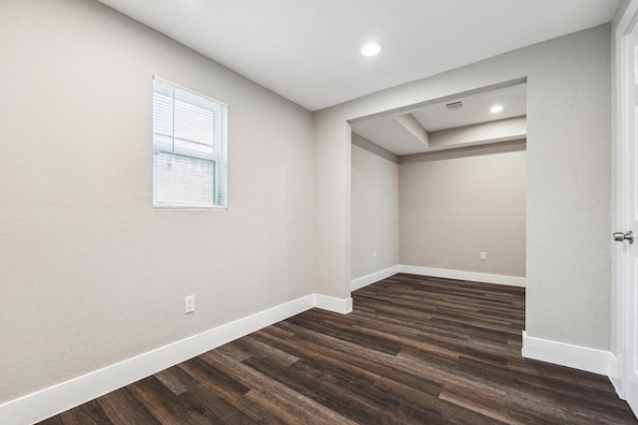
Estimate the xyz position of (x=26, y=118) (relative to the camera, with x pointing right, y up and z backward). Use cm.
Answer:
(-159, 51, -149)

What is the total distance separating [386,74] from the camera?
8.86 ft

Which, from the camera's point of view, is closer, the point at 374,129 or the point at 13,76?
the point at 13,76

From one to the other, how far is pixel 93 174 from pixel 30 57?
2.20 feet

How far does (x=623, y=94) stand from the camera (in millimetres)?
1778

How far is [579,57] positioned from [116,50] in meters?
3.26

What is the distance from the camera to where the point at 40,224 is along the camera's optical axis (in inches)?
59.8

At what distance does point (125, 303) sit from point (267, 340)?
3.99 feet

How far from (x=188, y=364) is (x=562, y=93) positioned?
11.4 feet

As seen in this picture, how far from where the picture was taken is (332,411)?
5.19 ft

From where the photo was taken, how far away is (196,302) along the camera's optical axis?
2.26m

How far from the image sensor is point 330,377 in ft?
6.36

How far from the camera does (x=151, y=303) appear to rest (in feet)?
6.50

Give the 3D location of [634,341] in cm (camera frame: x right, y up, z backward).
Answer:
(175, -72, -159)

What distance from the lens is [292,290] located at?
10.6 feet

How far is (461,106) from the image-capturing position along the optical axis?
3.91 m

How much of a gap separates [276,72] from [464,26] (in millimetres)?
1558

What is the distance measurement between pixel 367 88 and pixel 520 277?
3.94 m

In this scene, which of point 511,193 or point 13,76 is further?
point 511,193

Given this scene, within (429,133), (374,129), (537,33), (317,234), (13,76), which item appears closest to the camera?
(13,76)

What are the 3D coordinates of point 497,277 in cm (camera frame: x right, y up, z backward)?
(300, -110, -477)

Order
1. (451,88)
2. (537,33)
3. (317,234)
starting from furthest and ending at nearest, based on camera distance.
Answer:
1. (317,234)
2. (451,88)
3. (537,33)
